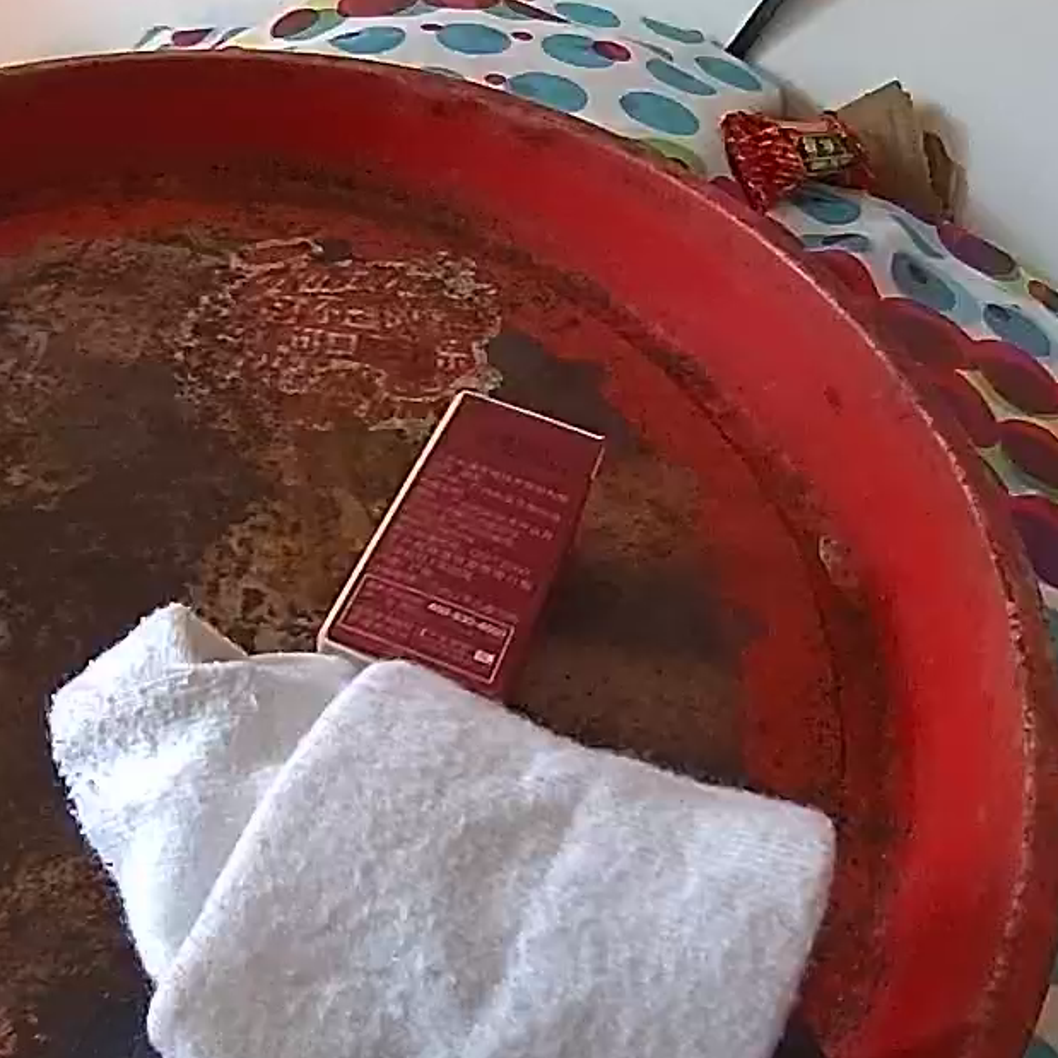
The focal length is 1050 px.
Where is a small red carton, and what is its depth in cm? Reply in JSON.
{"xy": [467, 549], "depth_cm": 16.2}
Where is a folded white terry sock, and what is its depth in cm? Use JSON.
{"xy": [467, 942], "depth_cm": 8.3}
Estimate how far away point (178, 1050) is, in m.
0.081
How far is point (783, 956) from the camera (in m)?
0.081
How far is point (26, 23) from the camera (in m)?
0.551
